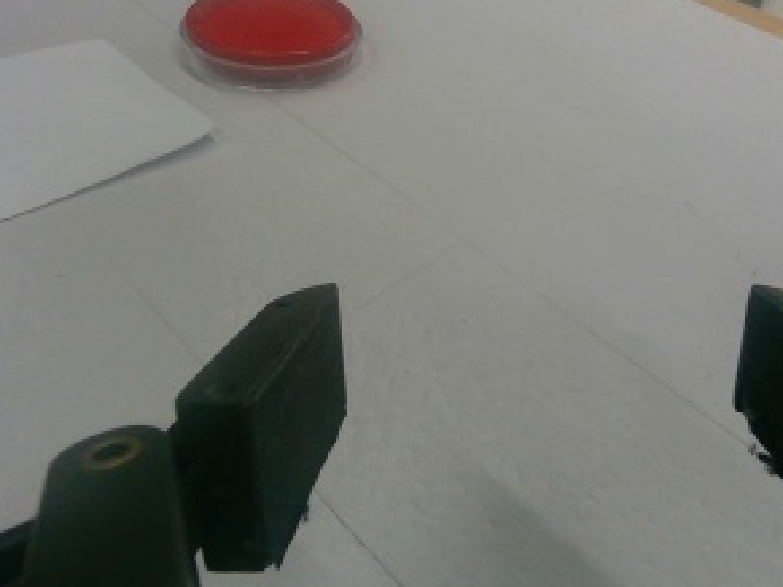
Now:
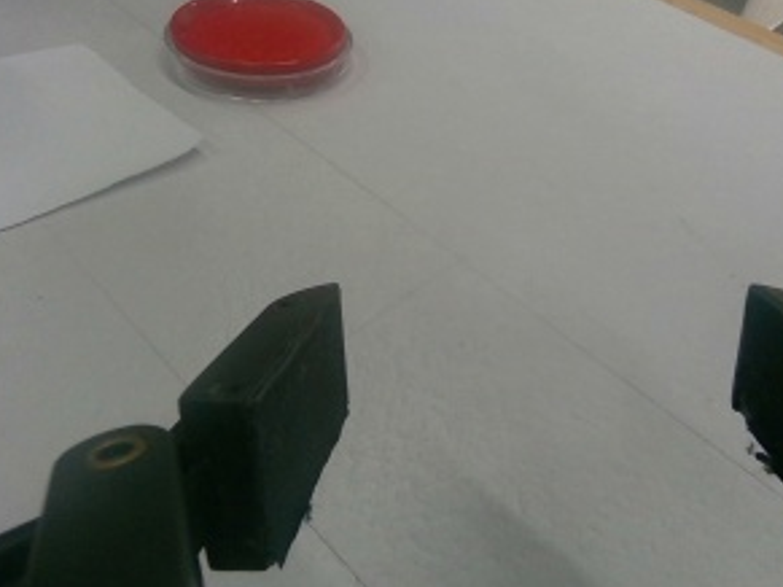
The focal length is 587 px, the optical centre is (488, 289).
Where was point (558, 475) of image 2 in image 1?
[557, 446]
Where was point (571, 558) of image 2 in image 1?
[568, 525]
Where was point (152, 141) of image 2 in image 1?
[166, 129]
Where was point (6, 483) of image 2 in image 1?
[25, 446]
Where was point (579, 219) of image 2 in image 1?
[584, 202]
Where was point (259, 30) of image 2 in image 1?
[271, 23]
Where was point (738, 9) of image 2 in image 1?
[756, 3]
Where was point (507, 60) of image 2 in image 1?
[515, 50]
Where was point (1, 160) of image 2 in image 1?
[24, 147]
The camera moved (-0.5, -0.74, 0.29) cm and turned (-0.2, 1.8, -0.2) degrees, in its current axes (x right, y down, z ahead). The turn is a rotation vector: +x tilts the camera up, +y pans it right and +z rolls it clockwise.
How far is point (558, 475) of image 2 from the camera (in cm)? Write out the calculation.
In image 1: (557, 446)
Lens distortion: small
Without the rotation = (557, 446) rotated by (0.2, -1.8, 0.2) degrees = (538, 444)
Shift in y = 444 − 475 = -31 px
Pixels from centre = 444 − 289 = 155 px
Depth = (focal length × move down − pixels from centre × move ahead) / shift = (587 × (-0.74) − 155 × 0.29) / (-31) = (-434.38 − 44.95) / (-31) = -479.33 / (-31) = 15.5 cm
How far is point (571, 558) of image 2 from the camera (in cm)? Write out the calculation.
In image 1: (568, 525)
Lens distortion: small
Without the rotation = (568, 525) rotated by (0.2, -1.8, 0.2) degrees = (548, 522)
Shift in y = 522 − 558 = -36 px
Pixels from centre = 522 − 289 = 233 px
Depth = (focal length × move down − pixels from centre × move ahead) / shift = (587 × (-0.74) − 233 × 0.29) / (-36) = (-434.38 − 67.57) / (-36) = -501.95 / (-36) = 13.9 cm
